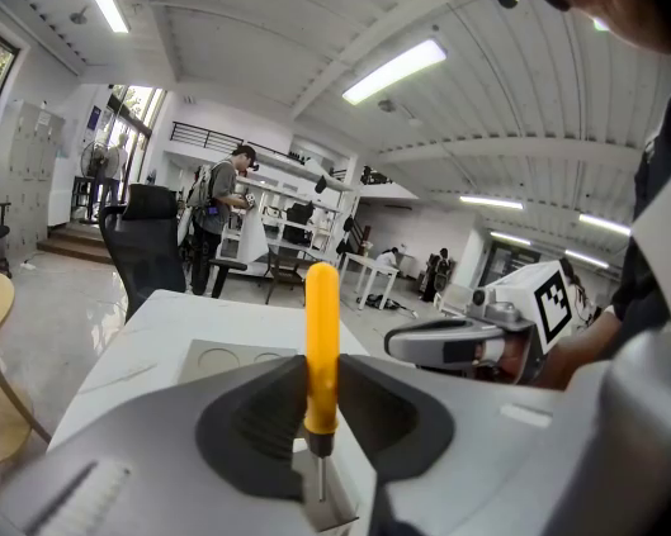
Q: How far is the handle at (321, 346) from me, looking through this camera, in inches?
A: 4 in
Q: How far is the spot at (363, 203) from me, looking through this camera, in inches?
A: 270 in
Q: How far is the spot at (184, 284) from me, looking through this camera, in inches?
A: 37 in
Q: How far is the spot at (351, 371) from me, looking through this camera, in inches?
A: 4 in
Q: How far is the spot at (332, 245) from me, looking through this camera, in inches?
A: 139 in
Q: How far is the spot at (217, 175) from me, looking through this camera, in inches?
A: 52 in
